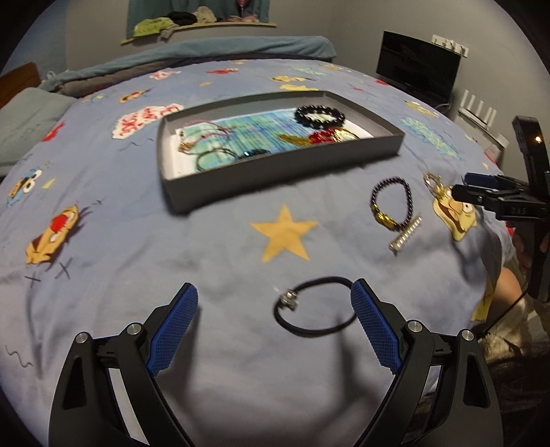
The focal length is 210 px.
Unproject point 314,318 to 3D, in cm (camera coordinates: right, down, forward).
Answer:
(2.6, 6.0, 12.8)

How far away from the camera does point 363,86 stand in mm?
584

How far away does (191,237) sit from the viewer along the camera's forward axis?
0.152 m

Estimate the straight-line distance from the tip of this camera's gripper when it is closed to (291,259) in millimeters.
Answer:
27

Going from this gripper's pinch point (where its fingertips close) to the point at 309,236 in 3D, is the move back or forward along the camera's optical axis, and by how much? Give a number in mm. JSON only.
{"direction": "forward", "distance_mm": 34}

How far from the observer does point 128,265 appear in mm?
127

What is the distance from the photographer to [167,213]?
0.165 metres

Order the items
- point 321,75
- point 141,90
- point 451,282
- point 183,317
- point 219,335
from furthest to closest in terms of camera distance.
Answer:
point 321,75 > point 141,90 > point 451,282 > point 219,335 > point 183,317

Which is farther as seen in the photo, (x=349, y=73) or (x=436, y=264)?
(x=349, y=73)

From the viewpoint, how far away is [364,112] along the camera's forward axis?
0.280 m

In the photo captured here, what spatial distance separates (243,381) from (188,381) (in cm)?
3.4

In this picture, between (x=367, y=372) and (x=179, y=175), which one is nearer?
(x=367, y=372)

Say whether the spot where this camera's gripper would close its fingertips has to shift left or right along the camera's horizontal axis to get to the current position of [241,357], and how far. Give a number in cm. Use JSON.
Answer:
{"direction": "left", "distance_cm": 2.0}

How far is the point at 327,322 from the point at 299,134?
0.234 meters

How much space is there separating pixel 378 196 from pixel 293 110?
23.0 cm

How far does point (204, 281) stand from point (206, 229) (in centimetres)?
4.2

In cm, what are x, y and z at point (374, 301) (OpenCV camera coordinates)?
(4.6, 3.4, 8.6)

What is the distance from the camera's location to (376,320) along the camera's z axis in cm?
7.8

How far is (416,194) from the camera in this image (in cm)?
20.2

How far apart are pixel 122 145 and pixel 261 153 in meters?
0.229

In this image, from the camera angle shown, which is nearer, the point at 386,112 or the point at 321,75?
the point at 386,112

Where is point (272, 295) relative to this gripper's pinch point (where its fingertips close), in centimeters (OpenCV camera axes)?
(-0.1, 1.0, 0.4)

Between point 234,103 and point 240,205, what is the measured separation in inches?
8.38

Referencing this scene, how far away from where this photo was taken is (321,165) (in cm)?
20.3

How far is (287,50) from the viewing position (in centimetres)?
90.7

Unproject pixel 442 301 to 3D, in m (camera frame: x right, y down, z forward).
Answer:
(0.149, 0.066, 0.135)

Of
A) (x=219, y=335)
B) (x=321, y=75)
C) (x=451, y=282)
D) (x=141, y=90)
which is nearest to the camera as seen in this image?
(x=219, y=335)
